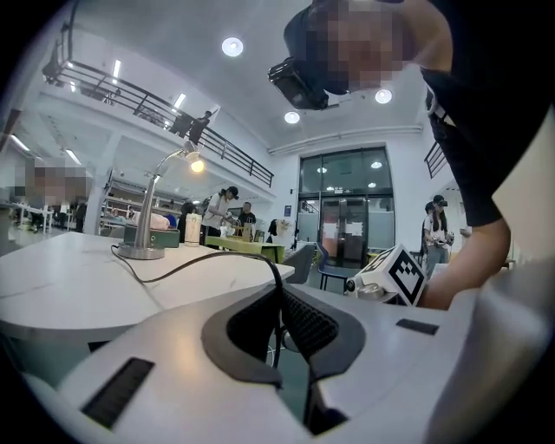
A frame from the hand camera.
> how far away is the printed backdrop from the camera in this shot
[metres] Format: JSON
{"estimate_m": null}
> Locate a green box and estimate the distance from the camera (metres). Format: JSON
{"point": [169, 237], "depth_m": 0.48}
